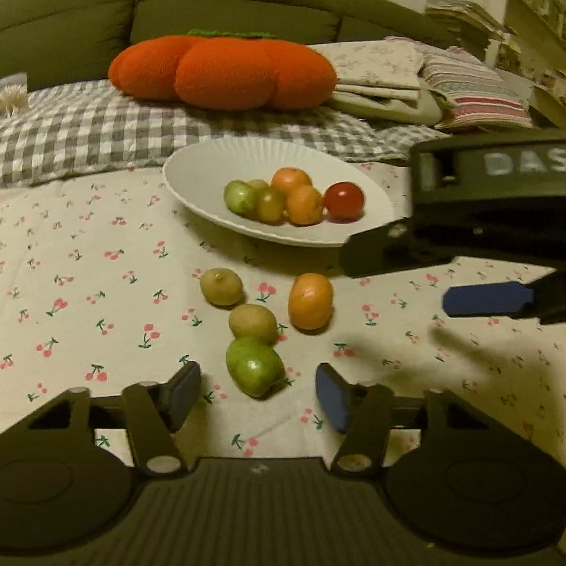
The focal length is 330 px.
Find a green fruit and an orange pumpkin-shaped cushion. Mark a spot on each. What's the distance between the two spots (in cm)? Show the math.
Green fruit: at (254, 366), depth ~ 15.6 cm
Orange pumpkin-shaped cushion: at (210, 73), depth ~ 31.4 cm
Offset in the image plane ~ 29.5 cm
Depth offset = 31.4 - 15.6 = 15.8 cm
Distance = sqrt(offset in the image plane**2 + depth offset**2) = sqrt(29.5**2 + 15.8**2) = 33.5 cm
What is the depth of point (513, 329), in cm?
21.8
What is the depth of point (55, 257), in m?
0.229
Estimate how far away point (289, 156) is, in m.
0.341
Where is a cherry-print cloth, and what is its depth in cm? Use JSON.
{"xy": [46, 289], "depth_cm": 20.3}
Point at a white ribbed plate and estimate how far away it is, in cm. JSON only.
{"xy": [198, 171], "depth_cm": 28.5}
